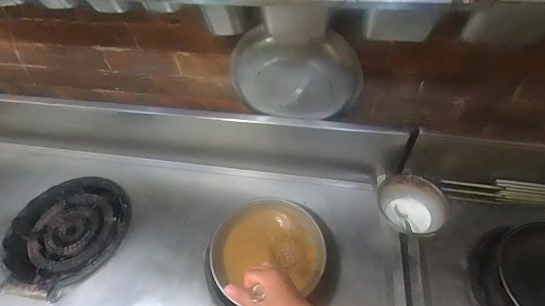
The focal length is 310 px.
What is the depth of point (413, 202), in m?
0.787
